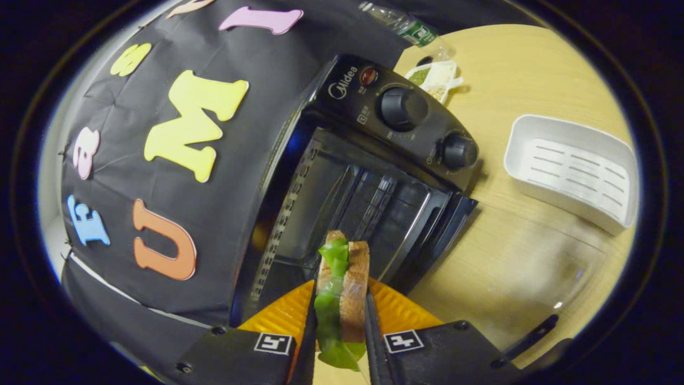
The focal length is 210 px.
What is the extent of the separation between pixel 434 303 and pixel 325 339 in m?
0.159

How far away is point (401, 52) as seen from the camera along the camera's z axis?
0.528 meters

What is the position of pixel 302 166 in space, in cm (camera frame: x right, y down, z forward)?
(-2.5, -1.9, 12.6)

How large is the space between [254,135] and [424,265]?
54.6 cm

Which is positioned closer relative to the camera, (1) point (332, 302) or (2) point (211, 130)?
(1) point (332, 302)

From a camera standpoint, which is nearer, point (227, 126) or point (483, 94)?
point (483, 94)

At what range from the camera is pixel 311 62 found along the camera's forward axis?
1.580 ft

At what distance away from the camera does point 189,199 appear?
52.1cm

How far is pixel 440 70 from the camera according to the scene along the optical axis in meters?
0.284

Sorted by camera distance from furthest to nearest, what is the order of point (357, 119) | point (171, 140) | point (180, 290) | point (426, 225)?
point (180, 290), point (171, 140), point (426, 225), point (357, 119)

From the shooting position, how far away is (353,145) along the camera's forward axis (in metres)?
0.143

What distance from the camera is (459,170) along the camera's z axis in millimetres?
168

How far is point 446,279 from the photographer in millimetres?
186

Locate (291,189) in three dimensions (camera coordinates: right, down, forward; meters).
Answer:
(-0.032, -0.002, 0.128)

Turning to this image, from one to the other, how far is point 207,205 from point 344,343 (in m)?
0.636

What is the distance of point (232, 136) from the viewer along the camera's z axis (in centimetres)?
50.4

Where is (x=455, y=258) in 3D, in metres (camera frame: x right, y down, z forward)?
(0.127, 0.081, 0.188)

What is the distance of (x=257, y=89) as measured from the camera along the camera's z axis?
0.474 meters

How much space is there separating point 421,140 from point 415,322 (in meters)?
0.140

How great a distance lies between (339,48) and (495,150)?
1.888ft

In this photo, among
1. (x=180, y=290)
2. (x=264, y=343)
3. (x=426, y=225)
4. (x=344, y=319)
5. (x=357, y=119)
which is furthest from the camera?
(x=180, y=290)

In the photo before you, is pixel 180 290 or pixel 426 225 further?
pixel 180 290

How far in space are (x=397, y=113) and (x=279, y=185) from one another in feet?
0.311
